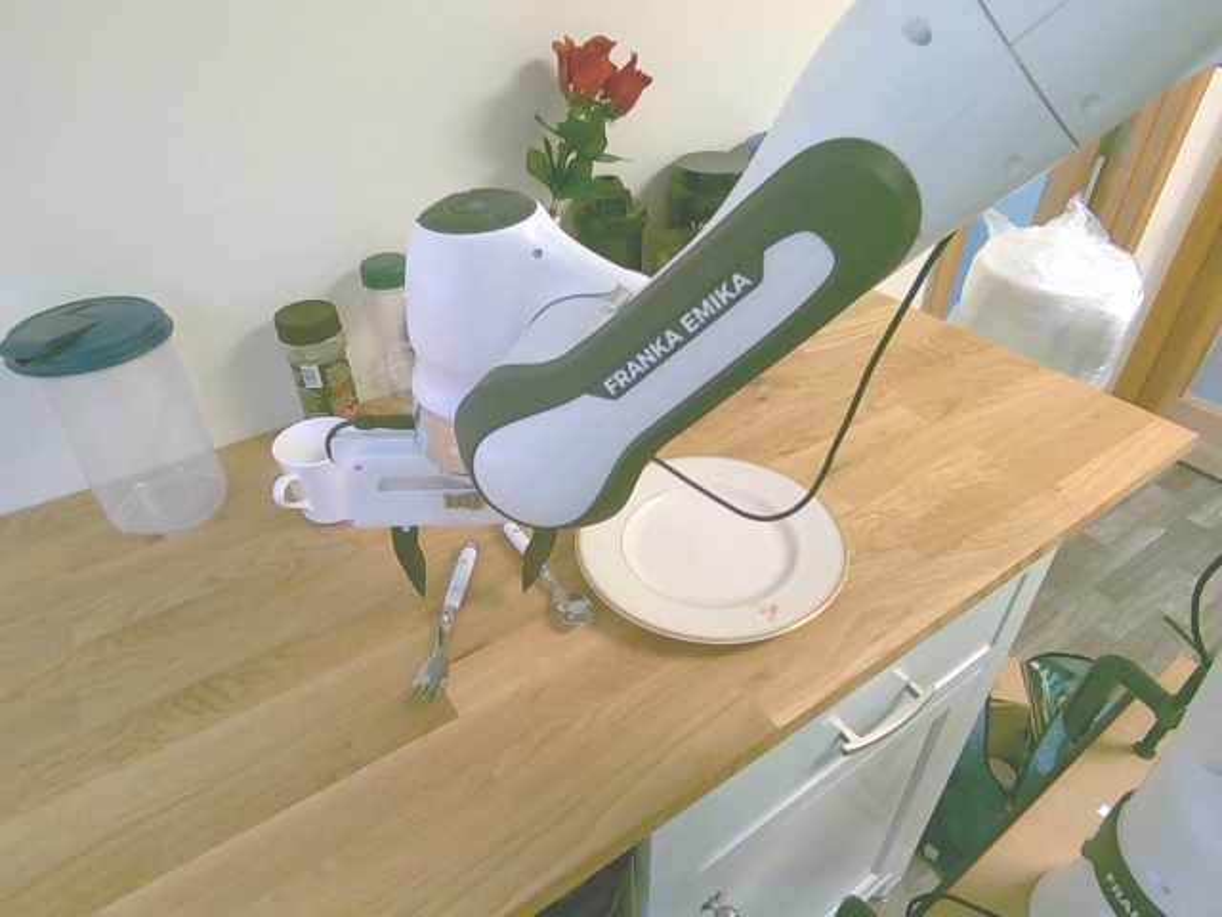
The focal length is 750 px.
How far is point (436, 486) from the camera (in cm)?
55.7
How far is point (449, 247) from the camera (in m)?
0.416
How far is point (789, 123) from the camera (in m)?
0.305
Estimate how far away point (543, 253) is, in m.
0.426
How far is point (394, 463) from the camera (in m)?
0.533
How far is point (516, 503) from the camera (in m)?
0.385
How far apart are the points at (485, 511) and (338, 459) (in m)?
0.113
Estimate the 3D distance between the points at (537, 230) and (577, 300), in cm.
4.5
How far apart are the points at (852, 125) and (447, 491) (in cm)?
37.8
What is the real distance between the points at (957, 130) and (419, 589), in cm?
51.8
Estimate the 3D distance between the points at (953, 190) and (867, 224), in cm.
4.1
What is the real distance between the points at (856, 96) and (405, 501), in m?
0.404
